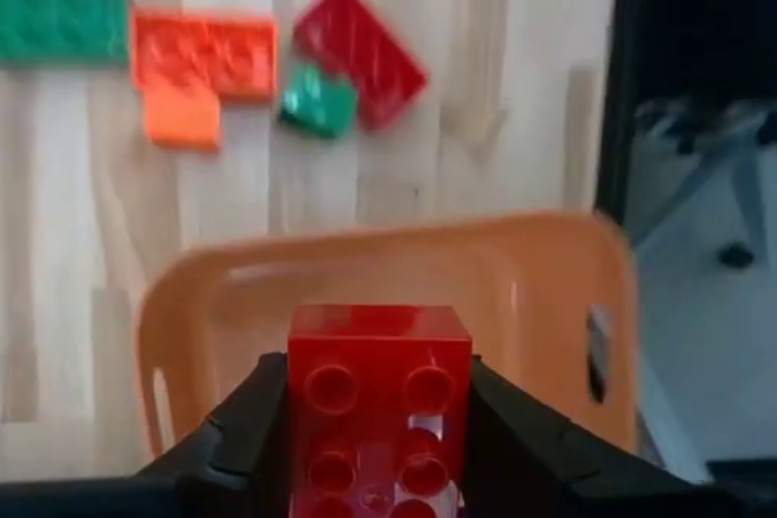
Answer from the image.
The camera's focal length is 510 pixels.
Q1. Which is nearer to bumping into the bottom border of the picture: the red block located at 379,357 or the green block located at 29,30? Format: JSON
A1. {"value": "the red block"}

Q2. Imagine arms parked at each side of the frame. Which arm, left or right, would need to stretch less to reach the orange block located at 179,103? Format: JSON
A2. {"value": "left"}

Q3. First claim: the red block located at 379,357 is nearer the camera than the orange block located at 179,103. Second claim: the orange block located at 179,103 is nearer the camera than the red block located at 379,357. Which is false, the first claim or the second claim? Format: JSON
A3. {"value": "the second claim"}

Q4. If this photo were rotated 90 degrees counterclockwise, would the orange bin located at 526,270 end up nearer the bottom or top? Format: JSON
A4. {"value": "top"}

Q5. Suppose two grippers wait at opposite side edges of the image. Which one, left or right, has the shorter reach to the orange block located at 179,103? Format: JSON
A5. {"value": "left"}

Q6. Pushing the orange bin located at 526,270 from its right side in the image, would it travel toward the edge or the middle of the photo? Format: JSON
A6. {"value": "the middle"}

